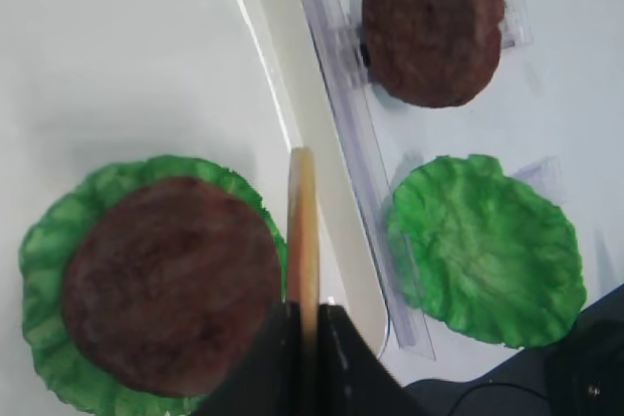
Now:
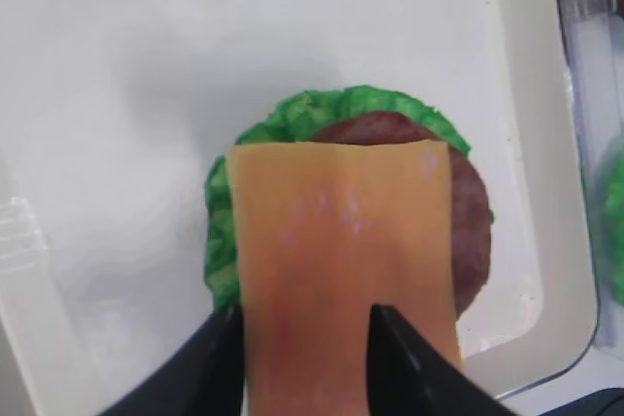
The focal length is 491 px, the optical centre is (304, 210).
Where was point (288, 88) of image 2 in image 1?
[103, 159]
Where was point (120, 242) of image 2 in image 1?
out of view
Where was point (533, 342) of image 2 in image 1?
hidden
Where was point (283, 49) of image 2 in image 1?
[95, 127]
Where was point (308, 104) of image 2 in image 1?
[116, 173]
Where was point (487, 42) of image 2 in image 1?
[277, 111]
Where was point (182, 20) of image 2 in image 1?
out of view
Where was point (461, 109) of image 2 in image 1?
[262, 165]
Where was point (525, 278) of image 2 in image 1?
[333, 298]
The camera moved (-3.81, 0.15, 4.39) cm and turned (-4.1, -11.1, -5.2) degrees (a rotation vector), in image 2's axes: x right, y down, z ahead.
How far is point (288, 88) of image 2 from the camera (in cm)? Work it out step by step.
In image 1: (103, 159)
Lens distortion: small
With the camera's turn undone = (103, 159) rotated by (4.1, 11.1, 5.2) degrees = (212, 114)
Shift in x = 212 - 288 = -76 px
Pixels from centre = 212 - 304 = -92 px
Depth = (focal length * move right - pixels from centre * move ahead) / shift = (491 * (-3.81) - (-92) * 4.39) / (-76) = (-1870.71 - (-403.88)) / (-76) = -1466.83 / (-76) = 19.3 cm
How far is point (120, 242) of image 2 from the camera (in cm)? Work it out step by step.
In image 1: out of view, so can't triangulate
Estimated depth ≈ 18.7 cm
